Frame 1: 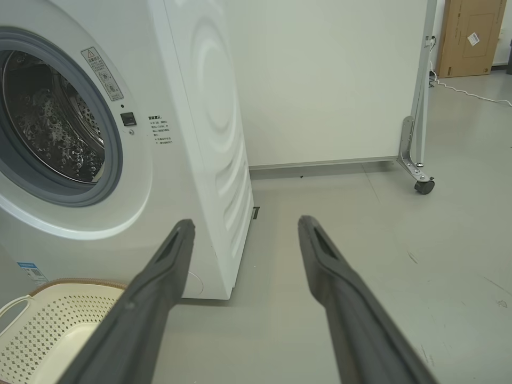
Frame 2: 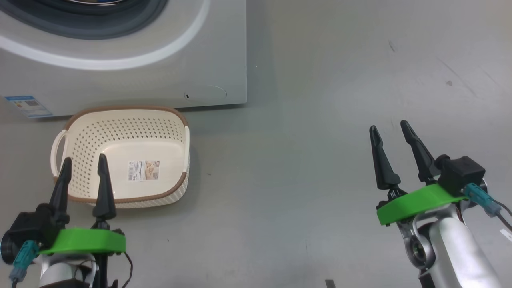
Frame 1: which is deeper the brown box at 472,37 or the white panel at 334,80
brown box

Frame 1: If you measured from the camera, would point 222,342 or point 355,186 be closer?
point 222,342

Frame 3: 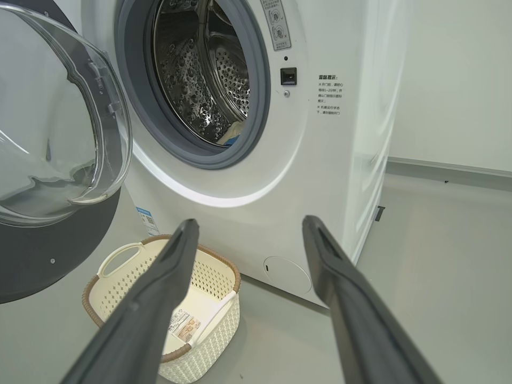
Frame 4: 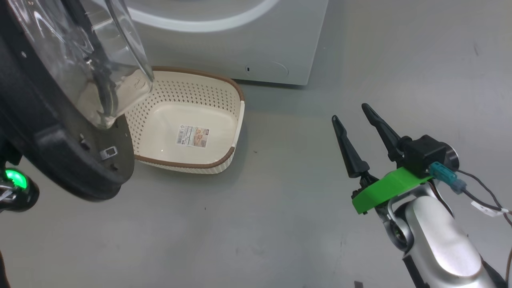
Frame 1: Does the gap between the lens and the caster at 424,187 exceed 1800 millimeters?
nope

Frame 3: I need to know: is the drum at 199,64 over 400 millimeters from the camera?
yep

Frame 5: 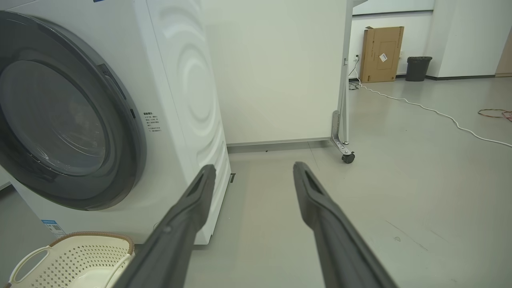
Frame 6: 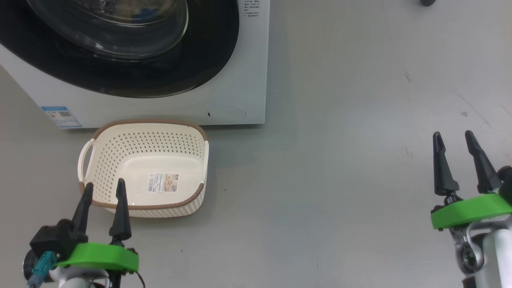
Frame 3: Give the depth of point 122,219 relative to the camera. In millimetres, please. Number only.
920

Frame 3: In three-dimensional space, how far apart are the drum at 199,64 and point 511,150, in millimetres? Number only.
933

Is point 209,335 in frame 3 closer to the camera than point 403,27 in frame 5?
yep

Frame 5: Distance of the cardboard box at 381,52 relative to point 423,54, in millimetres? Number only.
826

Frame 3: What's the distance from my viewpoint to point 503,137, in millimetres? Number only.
742

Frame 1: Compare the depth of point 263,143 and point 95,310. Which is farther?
point 263,143

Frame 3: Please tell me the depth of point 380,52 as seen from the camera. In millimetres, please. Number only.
332

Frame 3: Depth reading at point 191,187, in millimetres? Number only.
578

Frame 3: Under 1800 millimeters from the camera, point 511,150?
yep

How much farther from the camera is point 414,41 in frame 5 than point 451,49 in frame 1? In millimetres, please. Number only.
373

